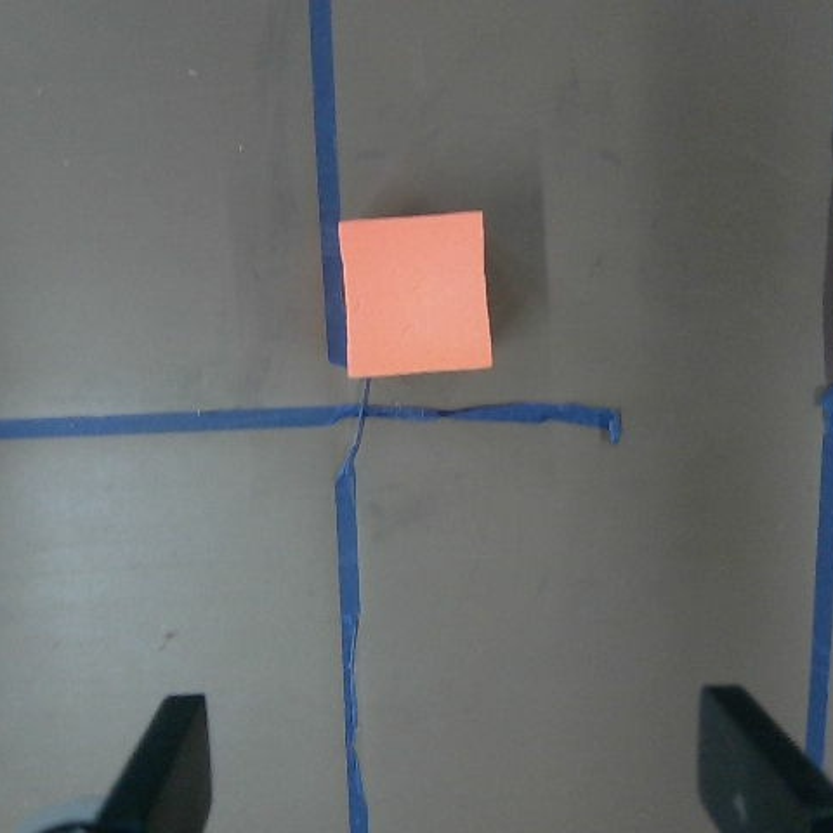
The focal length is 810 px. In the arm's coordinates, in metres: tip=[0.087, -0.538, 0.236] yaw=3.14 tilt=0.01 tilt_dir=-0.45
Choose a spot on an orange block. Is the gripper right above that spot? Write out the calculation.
Orange block: at (413, 269)
Where the gripper would land: (422, 487)
Gap right in the picture ≈ -0.003 m
Gap up in the picture ≈ 0.101 m
Picture right, in the arm's axes = (cos(yaw), sin(yaw)) = (cos(3.14), sin(3.14)) = (-1.000, 0.002)
Picture up, in the arm's axes = (-sin(yaw), cos(yaw)) = (-0.002, -1.000)
Move = gap right × picture right + gap up × picture up = -0.003 × (-1.000, 0.002) + 0.101 × (-0.002, -1.000) = (0.003, -0.101) m
Target = tip + move = (0.087, -0.538) + (0.003, -0.101) = (0.090, -0.639) m
Distance to move = √(0.003² + (-0.101)²) = 0.101 m
Lined up (within 0.02 m)? 0.101 ≥ 0.02, so no
